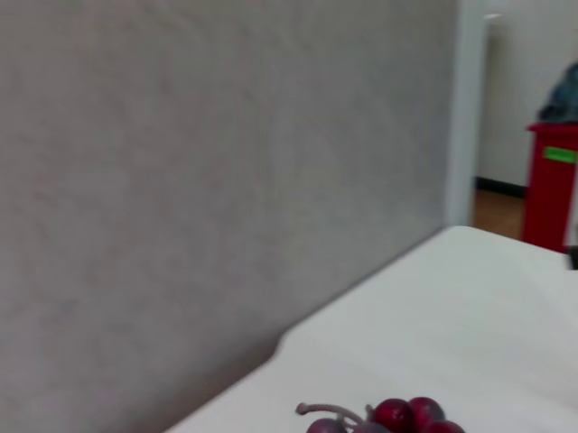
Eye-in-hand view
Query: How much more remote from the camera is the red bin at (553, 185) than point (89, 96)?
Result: 118.3 cm
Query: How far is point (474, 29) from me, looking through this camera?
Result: 82.0 cm
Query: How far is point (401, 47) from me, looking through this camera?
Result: 73.5 cm
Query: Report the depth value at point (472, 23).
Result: 81.3 cm
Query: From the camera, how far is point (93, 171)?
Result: 50.0 cm
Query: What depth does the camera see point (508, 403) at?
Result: 60.1 cm
